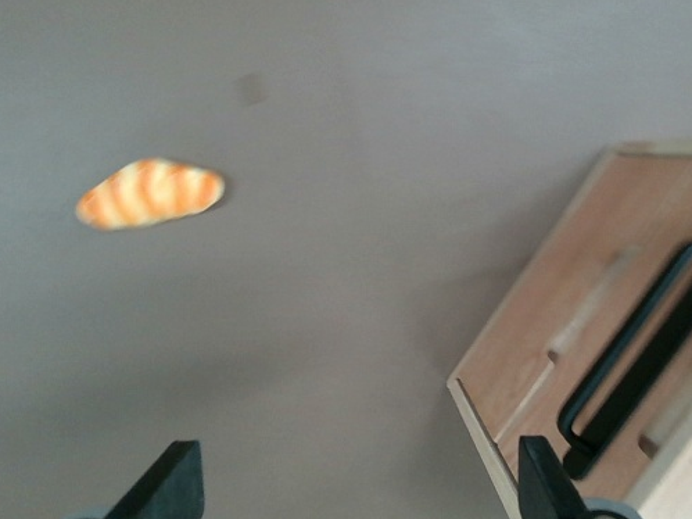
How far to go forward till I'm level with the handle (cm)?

20.1cm

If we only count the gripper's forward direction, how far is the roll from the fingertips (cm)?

38.4cm

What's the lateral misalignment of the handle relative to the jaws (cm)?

18.8cm to the right

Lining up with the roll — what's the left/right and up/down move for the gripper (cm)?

22.9cm to the left, then 4.6cm up

